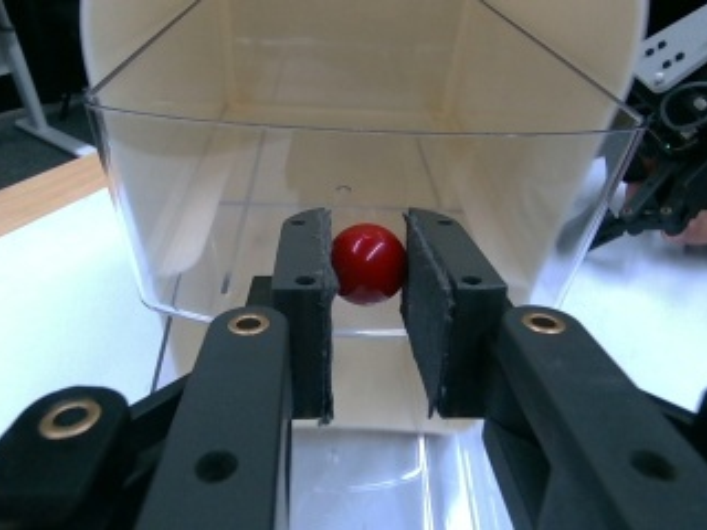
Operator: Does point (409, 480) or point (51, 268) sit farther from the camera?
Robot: point (51, 268)
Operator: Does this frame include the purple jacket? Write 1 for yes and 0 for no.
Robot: 0
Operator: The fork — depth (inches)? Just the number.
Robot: Not in the image.
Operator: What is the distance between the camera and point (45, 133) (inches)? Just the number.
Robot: 71.8
